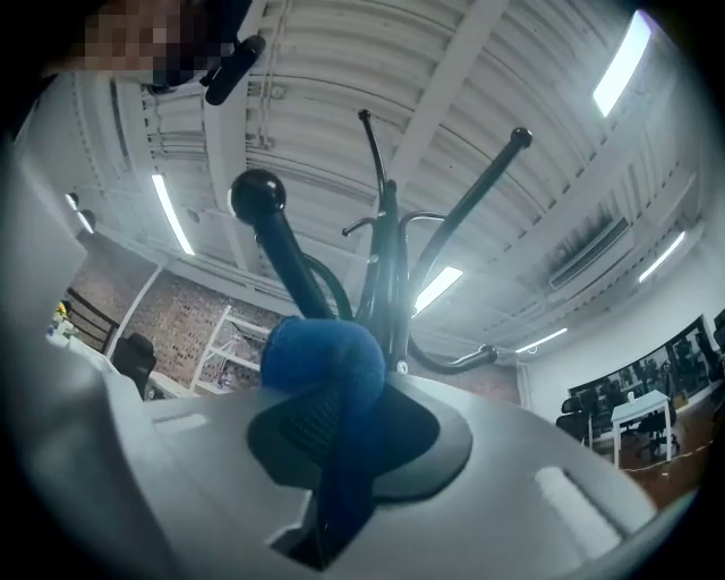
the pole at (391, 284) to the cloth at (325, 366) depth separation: 0.07 metres
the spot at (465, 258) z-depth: 2.02 metres
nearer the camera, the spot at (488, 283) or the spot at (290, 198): the spot at (290, 198)
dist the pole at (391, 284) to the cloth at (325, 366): 0.09 metres
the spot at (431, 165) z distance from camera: 1.28 metres
